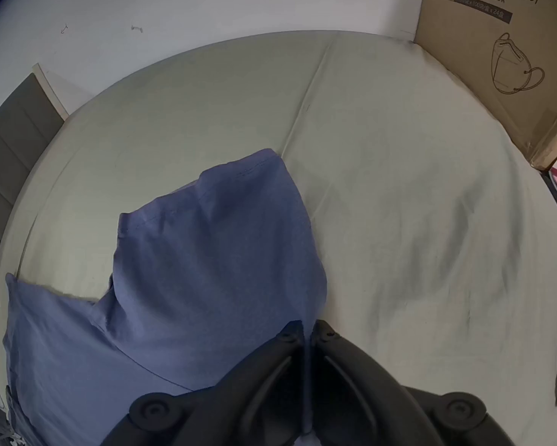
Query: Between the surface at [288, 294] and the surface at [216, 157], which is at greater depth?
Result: the surface at [216, 157]
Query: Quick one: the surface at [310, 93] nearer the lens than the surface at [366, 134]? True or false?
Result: false
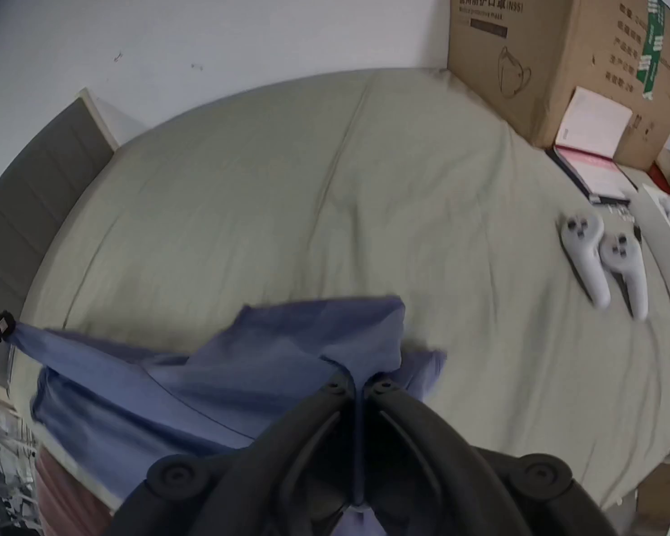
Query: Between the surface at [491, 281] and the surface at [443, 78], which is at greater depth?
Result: the surface at [443, 78]
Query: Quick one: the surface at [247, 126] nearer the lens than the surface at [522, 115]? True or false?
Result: false
